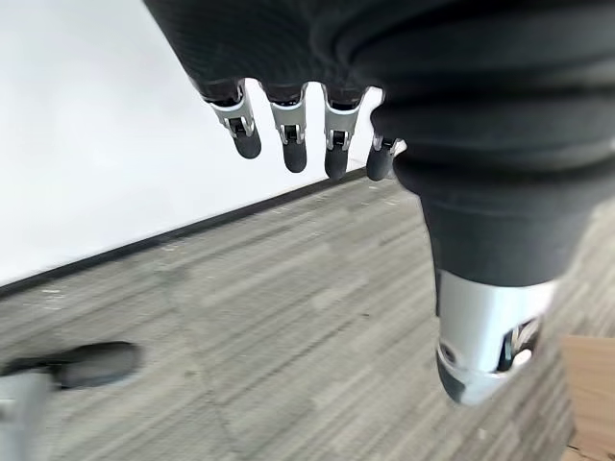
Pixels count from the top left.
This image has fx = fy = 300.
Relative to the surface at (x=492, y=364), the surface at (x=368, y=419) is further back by 63cm.
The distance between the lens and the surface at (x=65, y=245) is 44cm.
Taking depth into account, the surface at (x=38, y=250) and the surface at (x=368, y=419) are 70cm apart.
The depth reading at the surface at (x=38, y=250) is 42cm.
